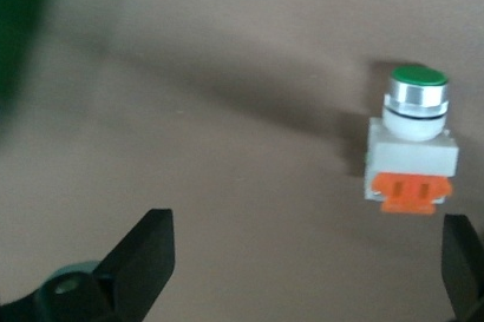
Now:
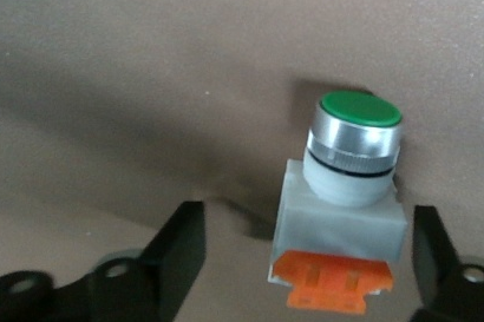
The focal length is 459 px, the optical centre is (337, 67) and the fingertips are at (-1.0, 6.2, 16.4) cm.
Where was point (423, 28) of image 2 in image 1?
[456, 18]
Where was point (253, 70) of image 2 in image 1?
[343, 57]
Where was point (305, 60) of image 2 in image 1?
[377, 48]
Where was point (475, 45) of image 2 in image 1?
out of view
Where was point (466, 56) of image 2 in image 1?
out of view
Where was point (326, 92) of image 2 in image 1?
[394, 67]
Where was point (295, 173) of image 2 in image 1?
[377, 125]
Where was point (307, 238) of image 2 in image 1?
[390, 163]
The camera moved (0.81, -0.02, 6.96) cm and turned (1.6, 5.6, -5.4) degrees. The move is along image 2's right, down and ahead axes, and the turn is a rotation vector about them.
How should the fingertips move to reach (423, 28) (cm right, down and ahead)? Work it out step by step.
Same point in image 1: (456, 18)
Lens distortion: small, but the shift is too small to rely on once the turn is undone
Estimated depth ~ 14.5 cm
Right of the camera = (x - centre x) * depth / focal length = (423 - 337) * 14.5 / 459 = 2.7 cm
Down from the camera = (y - centre y) * depth / focal length = (28 - 67) * 14.5 / 459 = -1.2 cm
Offset = (right, down, depth) - fingertips = (2.7, -1.2, 14.5) - (-1.0, 6.2, 16.4) = (3.7, -7.4, -1.9) cm
Between the fingers? no
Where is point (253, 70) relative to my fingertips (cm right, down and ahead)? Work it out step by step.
Same point in image 1: (343, 57)
Lens distortion: small
Corrected for the turn = (343, 57) rotated by (-1.6, -5.6, 5.4) degrees = (298, 68)
Shift in x = 298 - 253 = 45 px
Pixels from centre = 298 - 337 = -39 px
Depth = (focal length * move right - pixels from centre * move ahead) / shift = (459 * 0.81 - (-39) * 6.96) / 45 = (371.79 - (-271.44)) / 45 = 643.23 / 45 = 14.3 cm
Right of the camera = (x - centre x) * depth / focal length = (253 - 337) * 14.3 / 459 = -2.6 cm
Down from the camera = (y - centre y) * depth / focal length = (70 - 67) * 14.3 / 459 = 0.1 cm
Offset = (right, down, depth) - fingertips = (-2.6, 0.1, 14.3) - (-1.0, 6.2, 16.4) = (-1.6, -6.1, -2.1) cm
Between the fingers? no
